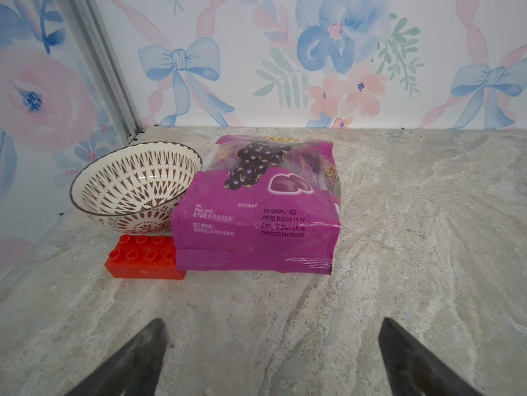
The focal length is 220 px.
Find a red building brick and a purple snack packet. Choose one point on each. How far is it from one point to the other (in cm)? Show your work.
Red building brick: pixel (144, 256), depth ≈ 19.4 cm
Purple snack packet: pixel (256, 212), depth ≈ 16.8 cm
Offset in the image plane ≈ 10.7 cm
Depth offset = 19.4 − 16.8 = 2.6 cm
Distance = √(offset in the image plane² + depth offset²) = √(10.7² + 2.6²) = 11.0 cm
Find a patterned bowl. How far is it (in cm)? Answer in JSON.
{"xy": [134, 185], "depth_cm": 25.1}
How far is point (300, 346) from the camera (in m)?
0.162
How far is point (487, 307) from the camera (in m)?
0.181
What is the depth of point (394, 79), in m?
0.409
